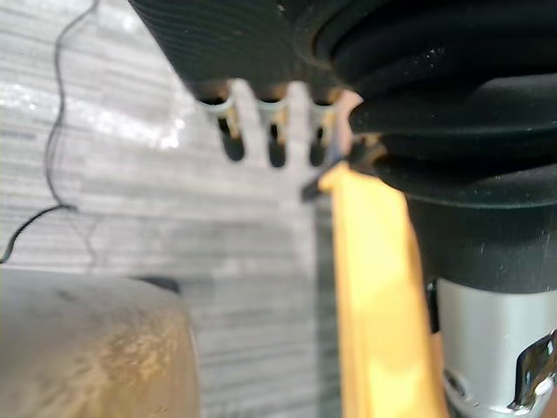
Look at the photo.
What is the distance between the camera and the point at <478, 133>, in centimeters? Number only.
4.9
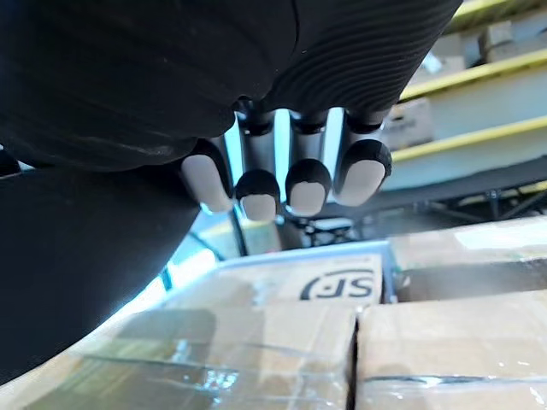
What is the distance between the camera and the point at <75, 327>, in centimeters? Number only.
8.6
